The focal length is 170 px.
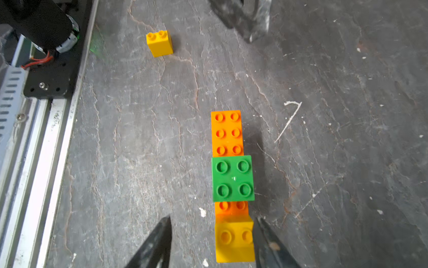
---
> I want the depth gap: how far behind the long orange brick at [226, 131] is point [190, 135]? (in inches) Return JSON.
{"value_in": 2.5}
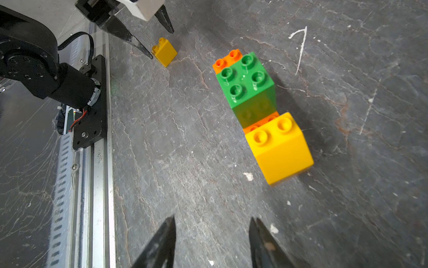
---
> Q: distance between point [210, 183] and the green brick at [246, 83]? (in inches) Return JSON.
{"value_in": 5.1}
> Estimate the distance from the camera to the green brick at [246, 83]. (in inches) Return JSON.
{"value_in": 4.6}
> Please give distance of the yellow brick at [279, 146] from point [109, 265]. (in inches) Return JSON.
{"value_in": 10.1}
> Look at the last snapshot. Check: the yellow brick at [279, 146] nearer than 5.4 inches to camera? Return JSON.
{"value": true}
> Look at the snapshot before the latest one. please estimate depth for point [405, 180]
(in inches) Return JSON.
{"value_in": 8.5}
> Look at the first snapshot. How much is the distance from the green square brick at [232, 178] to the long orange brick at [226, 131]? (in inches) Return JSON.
{"value_in": 2.2}
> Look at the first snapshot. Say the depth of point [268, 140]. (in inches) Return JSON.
{"value_in": 9.2}
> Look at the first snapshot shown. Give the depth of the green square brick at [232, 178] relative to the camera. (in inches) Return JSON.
{"value_in": 5.2}
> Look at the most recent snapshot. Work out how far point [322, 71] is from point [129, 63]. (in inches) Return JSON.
{"value_in": 13.1}
